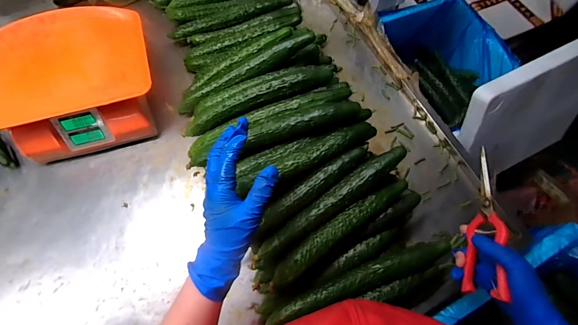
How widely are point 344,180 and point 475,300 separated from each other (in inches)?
12.80

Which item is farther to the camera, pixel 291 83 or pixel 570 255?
pixel 570 255

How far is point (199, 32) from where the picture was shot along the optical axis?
2.251ft

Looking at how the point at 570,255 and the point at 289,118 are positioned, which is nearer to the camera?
the point at 289,118

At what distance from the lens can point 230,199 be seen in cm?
32.0

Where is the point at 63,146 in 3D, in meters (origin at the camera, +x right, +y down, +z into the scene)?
(-0.422, -0.030, 0.565)

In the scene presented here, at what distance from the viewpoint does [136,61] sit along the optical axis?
1.806 ft

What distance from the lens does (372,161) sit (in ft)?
1.451

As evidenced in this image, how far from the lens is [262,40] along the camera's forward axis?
0.612 meters

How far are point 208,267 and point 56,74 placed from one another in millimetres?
481

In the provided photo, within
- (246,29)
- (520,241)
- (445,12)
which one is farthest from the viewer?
(445,12)

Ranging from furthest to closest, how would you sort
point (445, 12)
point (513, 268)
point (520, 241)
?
point (445, 12), point (520, 241), point (513, 268)

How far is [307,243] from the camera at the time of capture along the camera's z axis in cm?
43.2

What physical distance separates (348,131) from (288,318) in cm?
28.3

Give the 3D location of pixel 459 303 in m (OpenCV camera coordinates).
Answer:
(0.300, 0.248, 0.530)

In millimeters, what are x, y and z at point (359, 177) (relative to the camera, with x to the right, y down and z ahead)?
(103, 22, 439)

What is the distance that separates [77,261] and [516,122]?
0.997 meters

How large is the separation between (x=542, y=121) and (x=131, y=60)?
976 mm

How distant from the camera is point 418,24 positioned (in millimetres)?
1027

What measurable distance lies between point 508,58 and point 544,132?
225mm

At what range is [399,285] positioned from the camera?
464mm

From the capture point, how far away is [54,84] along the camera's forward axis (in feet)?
1.750

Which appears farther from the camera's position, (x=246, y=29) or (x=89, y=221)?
(x=246, y=29)
